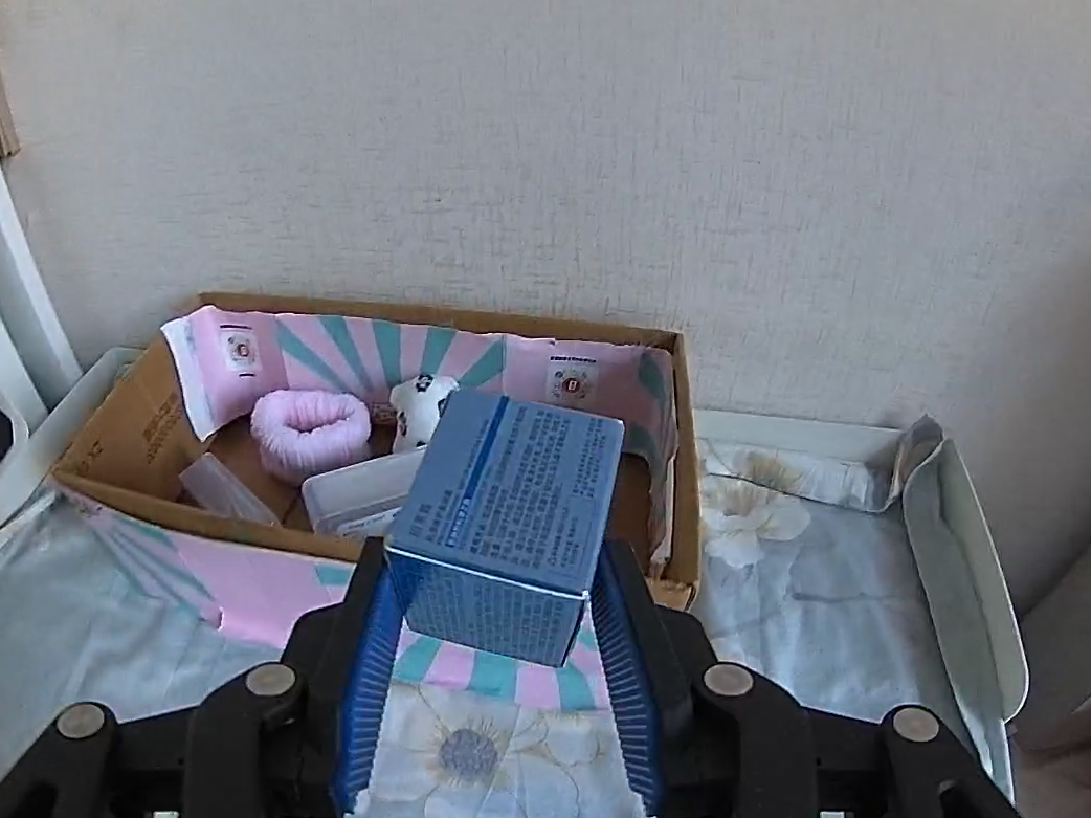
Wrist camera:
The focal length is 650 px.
How wide is the blue carton, so I know how far to open the claw, in centimetres?
~3.3 centimetres
What's the spatial distance between the scrunchie seen at x=309, y=433 and the blue carton seen at x=494, y=542, in centimetres?
~28.3 centimetres
Need the blue carton's length. [centimetres]
~4.8 centimetres
Tell me how far into the scene the blue carton sits, measured from the camera. [centimetres]
~10.3 centimetres
How far does the camera sit from the scrunchie, in centimetres?
~36.5 centimetres
How far is the cardboard box seen at x=134, y=447 from me, looking through this camera, in centimetres?
~33.3 centimetres
